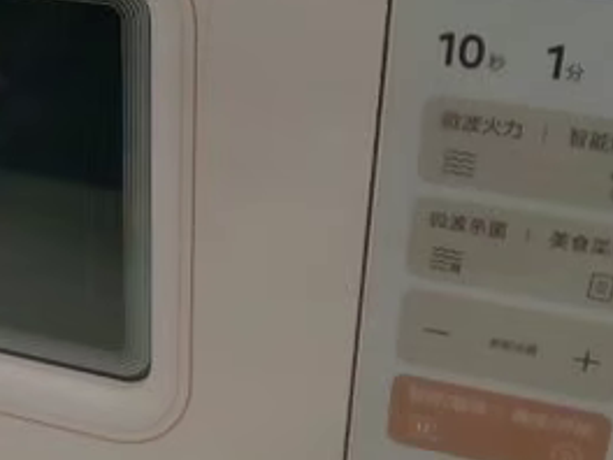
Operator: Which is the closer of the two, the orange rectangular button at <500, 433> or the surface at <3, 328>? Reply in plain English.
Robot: Out of the orange rectangular button at <500, 433> and the surface at <3, 328>, closest to the camera is the orange rectangular button at <500, 433>.
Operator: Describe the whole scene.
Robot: This is a close, slightly blurry view of the front of a pale pinkish appliance. A dark window with rounded corners is on the left, and on the right is a light panel with Chinese labels, grey-beige buttons and an orange button at the bottom. A thin dark seam runs between the two parts.
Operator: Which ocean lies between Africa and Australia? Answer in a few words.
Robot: The Indian Ocean
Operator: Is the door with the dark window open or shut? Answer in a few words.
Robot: It looks shut.
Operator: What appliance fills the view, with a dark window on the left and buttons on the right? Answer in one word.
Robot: Microwave
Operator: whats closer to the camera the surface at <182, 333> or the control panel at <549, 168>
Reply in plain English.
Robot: Looking at the surface at <182, 333> and the control panel at <549, 168>, what sits nearer the lens is the control panel at <549, 168>.
